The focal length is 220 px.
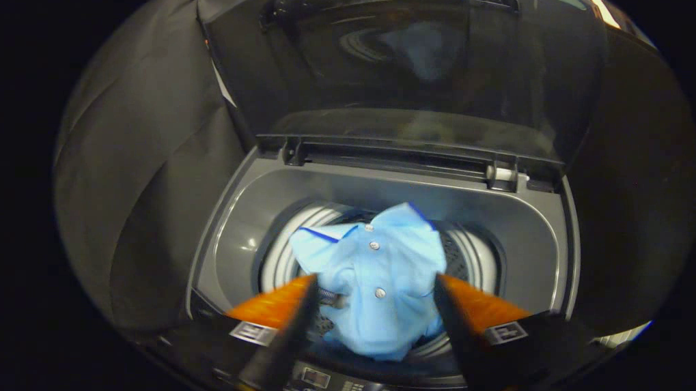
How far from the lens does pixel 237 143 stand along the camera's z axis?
0.62m

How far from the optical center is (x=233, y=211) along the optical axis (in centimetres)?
23.5

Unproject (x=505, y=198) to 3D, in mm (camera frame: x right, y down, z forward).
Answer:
(141, 4, 166)

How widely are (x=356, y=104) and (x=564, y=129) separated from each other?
0.620ft

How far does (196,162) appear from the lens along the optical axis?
54.4 centimetres

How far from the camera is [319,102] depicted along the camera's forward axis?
0.648ft

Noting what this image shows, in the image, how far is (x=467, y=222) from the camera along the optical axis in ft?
0.74

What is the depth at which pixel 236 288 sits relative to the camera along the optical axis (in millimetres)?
205

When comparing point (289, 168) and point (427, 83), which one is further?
point (289, 168)

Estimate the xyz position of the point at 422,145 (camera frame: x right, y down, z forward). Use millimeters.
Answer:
(68, -54, 196)

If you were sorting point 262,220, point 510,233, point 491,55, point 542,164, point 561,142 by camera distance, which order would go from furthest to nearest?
point 262,220 → point 510,233 → point 542,164 → point 561,142 → point 491,55

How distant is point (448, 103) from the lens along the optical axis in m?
0.15

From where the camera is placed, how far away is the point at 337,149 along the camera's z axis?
24.1 cm

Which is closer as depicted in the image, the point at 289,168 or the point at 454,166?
the point at 454,166

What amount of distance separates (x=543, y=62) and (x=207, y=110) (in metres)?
0.71

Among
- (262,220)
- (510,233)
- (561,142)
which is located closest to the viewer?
(561,142)

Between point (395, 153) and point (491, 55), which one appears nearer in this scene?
point (491, 55)

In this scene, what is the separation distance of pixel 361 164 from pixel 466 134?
0.366ft

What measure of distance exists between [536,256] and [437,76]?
0.20m

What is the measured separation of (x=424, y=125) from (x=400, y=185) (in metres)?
0.07

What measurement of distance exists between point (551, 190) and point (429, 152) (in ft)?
0.44

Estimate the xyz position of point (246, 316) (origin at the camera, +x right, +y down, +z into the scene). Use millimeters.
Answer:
(-54, 69, 88)

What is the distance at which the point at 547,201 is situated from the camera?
0.14 m
